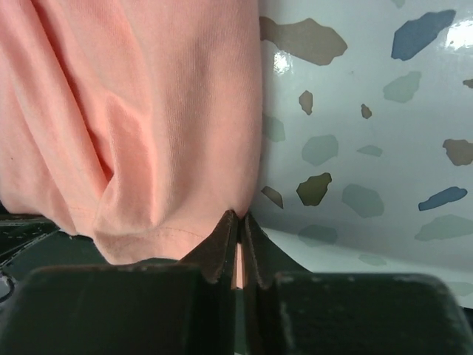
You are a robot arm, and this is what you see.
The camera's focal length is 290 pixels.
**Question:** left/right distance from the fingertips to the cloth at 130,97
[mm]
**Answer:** left: 46

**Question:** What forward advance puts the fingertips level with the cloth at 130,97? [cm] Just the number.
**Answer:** 2.3

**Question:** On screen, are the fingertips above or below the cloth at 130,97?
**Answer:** below

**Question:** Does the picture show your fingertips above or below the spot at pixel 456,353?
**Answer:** above

